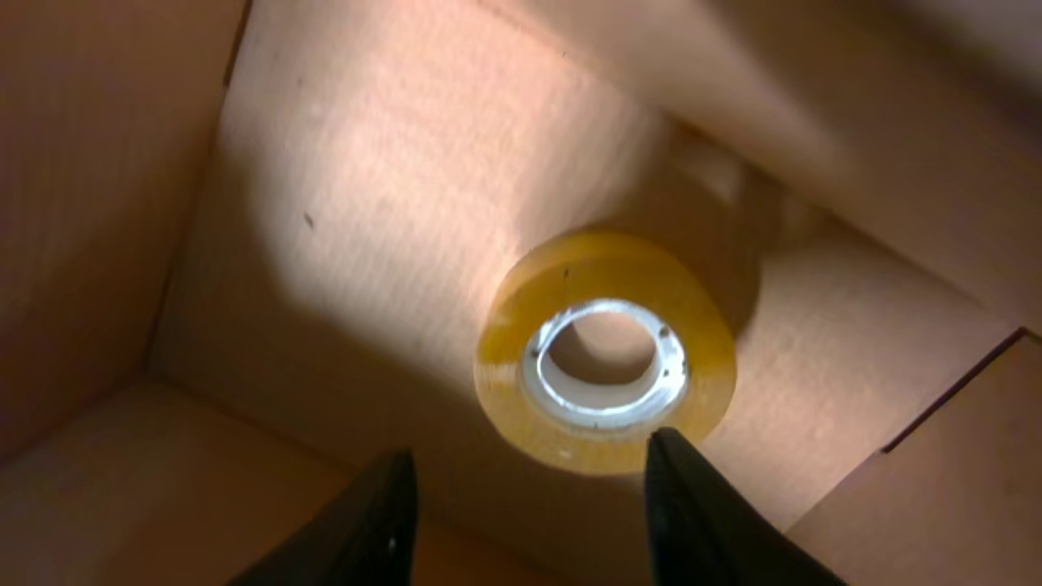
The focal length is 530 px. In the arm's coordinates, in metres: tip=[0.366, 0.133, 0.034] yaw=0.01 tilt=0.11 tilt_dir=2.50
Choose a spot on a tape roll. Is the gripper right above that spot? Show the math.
Tape roll: at (606, 349)
Going straight down, the gripper lands at: (527, 400)
Gap right in the image ~ 0.018 m
Gap up in the image ~ 0.006 m
Image right, in the arm's axes = (cos(yaw), sin(yaw)) = (cos(0.01), sin(0.01)) = (1.000, 0.010)
Image up, in the arm's axes = (-sin(yaw), cos(yaw)) = (-0.010, 1.000)
Move = gap right * image right + gap up * image up = 0.018 * (1.000, 0.010) + 0.006 * (-0.010, 1.000) = (0.018, 0.006) m
New position = tip + move = (0.366, 0.133) + (0.018, 0.006) = (0.384, 0.139) m
Distance to move = sqrt(0.018**2 + 0.006**2) = 0.019 m
Lined up (within 0.02 m)? 0.019 < 0.02, so yes
